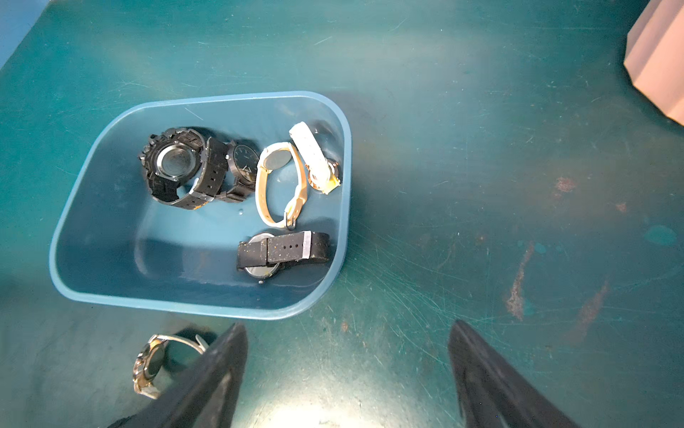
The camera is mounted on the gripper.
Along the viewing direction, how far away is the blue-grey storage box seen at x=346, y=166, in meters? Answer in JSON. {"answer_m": 0.178}
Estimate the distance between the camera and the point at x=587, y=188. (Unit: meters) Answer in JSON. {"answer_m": 0.208}
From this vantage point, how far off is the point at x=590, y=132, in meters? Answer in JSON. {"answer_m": 0.222}
